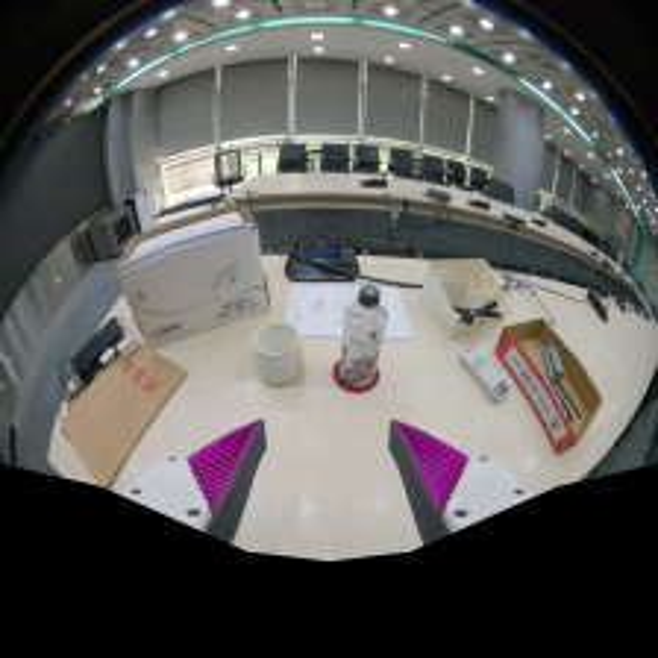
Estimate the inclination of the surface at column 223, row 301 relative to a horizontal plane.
about 87 deg
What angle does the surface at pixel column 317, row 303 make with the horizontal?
about 0 deg
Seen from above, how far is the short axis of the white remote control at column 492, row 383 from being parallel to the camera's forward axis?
about 64 deg
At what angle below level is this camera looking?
about 43 deg
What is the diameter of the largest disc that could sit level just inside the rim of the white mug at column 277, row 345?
about 76mm
